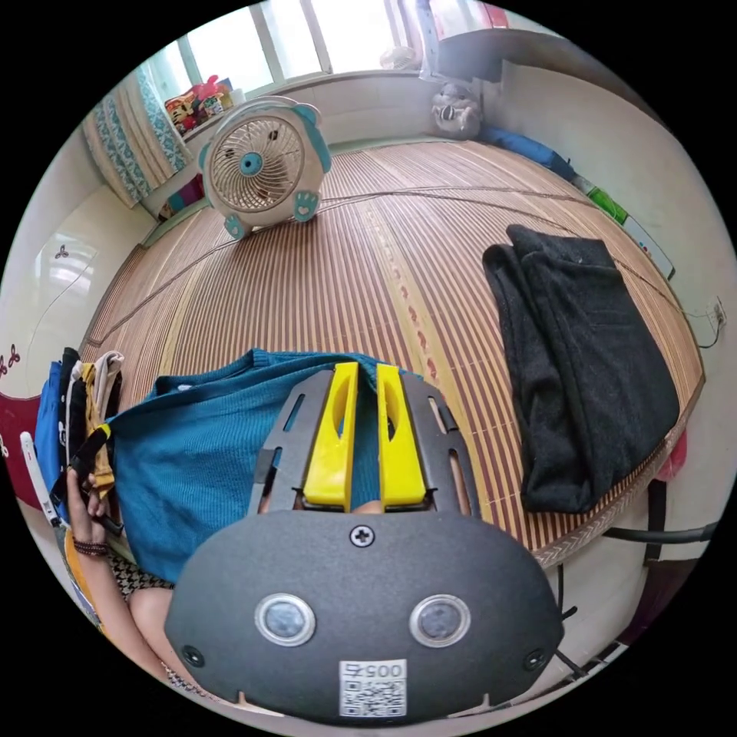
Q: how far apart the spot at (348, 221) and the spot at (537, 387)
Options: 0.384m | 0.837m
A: 0.384m
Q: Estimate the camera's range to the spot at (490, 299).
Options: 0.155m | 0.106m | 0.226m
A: 0.226m
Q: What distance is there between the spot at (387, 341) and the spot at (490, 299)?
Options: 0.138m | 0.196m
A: 0.138m
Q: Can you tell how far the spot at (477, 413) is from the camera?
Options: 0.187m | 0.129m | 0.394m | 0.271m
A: 0.187m
